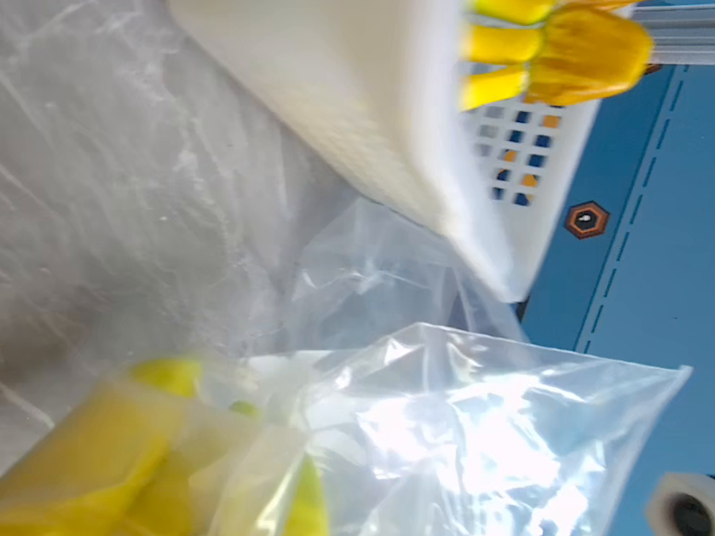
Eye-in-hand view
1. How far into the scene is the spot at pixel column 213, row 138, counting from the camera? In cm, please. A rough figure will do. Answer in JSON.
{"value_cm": 19}
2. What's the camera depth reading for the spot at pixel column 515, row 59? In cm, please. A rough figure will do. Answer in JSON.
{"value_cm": 26}
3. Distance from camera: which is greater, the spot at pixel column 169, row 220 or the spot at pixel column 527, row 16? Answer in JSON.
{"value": "spot at pixel column 527, row 16"}
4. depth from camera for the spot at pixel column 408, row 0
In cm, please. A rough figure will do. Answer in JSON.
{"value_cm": 8}
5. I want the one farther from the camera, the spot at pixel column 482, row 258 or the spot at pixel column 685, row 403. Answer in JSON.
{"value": "spot at pixel column 685, row 403"}
